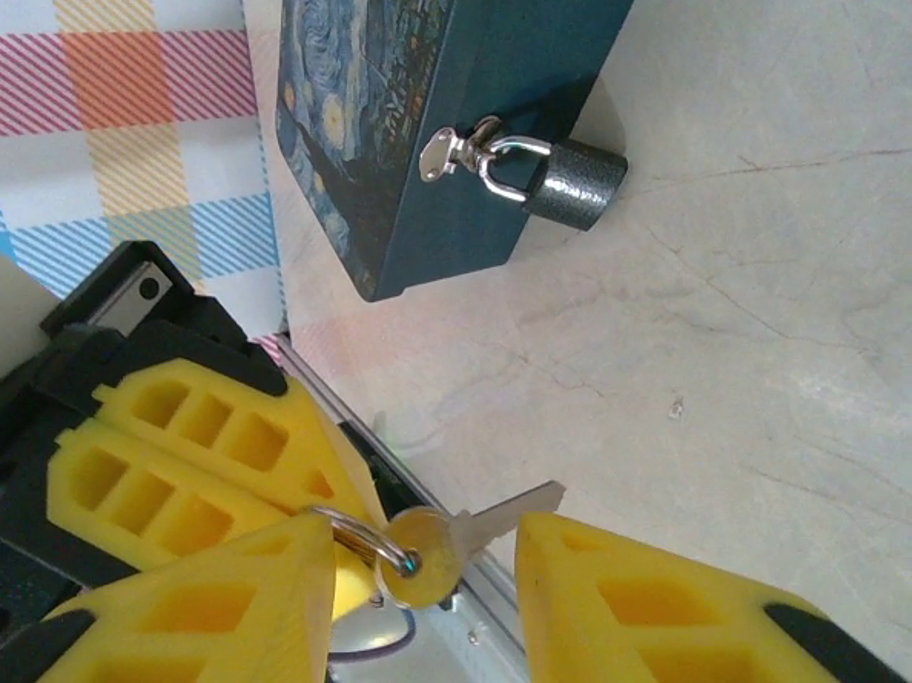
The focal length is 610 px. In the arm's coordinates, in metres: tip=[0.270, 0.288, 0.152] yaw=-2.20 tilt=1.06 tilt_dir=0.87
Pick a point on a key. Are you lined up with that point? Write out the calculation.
Key: pixel (442, 544)
Where the gripper would land if lowered vertically: (893, 342)
Error right in the picture ≈ -0.006 m
Error up in the picture ≈ -0.009 m
Picture right, in the arm's axes = (cos(yaw), sin(yaw)) = (cos(-2.20), sin(-2.20)) = (-0.589, -0.808)
Picture up, in the arm's axes = (-sin(yaw), cos(yaw)) = (0.808, -0.589)
Move = error right * picture right + error up * picture up = -0.006 * (-0.589, -0.808) + (-0.009) * (0.808, -0.589) = (-0.004, 0.010) m
New position = tip + move = (0.270, 0.288) + (-0.004, 0.010) = (0.266, 0.298) m
Distance to move = sqrt((-0.004)^2 + 0.010^2) = 0.011 m
Lined up (within 0.02 m)? 0.011 < 0.02, so yes
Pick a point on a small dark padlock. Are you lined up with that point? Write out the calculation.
Small dark padlock: pixel (576, 183)
Where the gripper would land if lowered vertically: (893, 342)
Error right in the picture ≈ -0.099 m
Error up in the picture ≈ 0.027 m
Picture right, in the arm's axes = (cos(yaw), sin(yaw)) = (cos(-2.20), sin(-2.20)) = (-0.589, -0.808)
Picture up, in the arm's axes = (-sin(yaw), cos(yaw)) = (0.808, -0.589)
Move = error right * picture right + error up * picture up = -0.099 * (-0.589, -0.808) + 0.027 * (0.808, -0.589) = (0.080, 0.064) m
New position = tip + move = (0.270, 0.288) + (0.080, 0.064) = (0.350, 0.352) m
Distance to move = sqrt(0.080^2 + 0.064^2) = 0.102 m
Lined up (within 0.02 m)? 0.102 >= 0.02, so no
